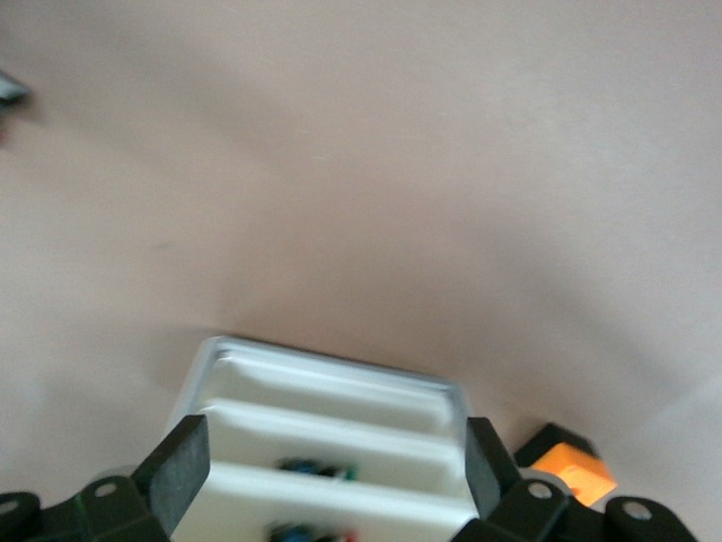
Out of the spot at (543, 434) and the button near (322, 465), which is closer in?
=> button near (322, 465)
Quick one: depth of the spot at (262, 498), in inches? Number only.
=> 13.9
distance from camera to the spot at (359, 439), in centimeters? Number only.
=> 41.9
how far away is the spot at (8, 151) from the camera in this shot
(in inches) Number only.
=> 14.8
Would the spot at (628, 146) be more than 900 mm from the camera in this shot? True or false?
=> False
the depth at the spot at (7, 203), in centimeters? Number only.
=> 39.9
